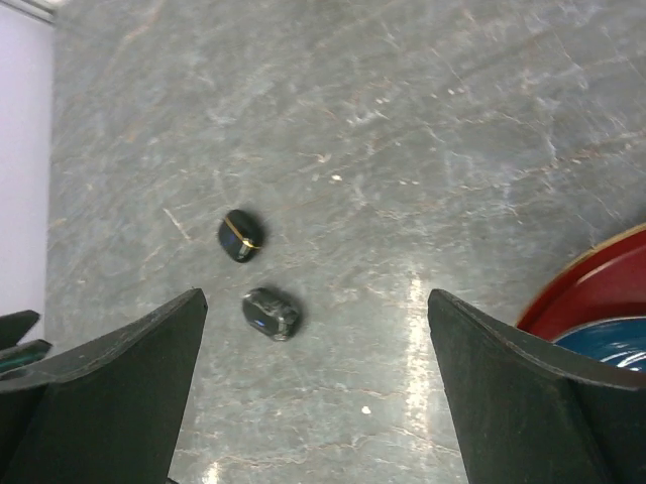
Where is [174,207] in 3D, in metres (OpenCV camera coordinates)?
(-0.182, -0.044, 0.488)

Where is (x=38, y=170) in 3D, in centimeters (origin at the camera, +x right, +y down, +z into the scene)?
(-53.9, -13.7, 74.5)

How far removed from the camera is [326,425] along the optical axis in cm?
35.5

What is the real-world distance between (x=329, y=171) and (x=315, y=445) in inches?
9.90

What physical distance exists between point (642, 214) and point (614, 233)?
1.8 cm

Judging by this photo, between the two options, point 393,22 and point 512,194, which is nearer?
point 512,194

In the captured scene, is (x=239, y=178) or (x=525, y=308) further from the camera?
(x=239, y=178)

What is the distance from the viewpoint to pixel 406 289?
317 millimetres

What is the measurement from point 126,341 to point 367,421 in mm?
283

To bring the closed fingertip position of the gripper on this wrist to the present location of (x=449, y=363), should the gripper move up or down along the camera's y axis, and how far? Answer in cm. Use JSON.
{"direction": "down", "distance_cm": 1.8}

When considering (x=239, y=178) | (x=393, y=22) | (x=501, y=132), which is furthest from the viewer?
(x=239, y=178)

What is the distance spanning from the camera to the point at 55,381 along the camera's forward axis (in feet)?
0.225

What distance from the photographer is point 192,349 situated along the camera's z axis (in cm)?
13.6

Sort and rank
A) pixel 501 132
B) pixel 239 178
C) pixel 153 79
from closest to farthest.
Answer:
pixel 501 132, pixel 239 178, pixel 153 79

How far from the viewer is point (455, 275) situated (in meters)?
0.295

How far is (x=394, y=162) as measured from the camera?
326 mm

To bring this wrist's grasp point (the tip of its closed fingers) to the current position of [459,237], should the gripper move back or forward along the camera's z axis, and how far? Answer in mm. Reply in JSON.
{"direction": "forward", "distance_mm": 145}

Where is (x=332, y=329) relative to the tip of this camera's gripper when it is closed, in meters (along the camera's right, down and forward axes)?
(0.012, 0.057, 0.206)

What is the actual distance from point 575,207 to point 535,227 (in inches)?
1.05

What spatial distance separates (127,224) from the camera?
545 millimetres

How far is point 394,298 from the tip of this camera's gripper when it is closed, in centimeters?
18.6

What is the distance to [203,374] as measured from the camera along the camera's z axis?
1.473ft

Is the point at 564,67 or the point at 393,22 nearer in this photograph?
the point at 564,67

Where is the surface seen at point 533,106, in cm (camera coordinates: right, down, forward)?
(14.6, -9.4, 26.9)

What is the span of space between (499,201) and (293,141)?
0.199 m

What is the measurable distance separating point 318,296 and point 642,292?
23.5cm

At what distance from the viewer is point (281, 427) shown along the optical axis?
1.261 ft
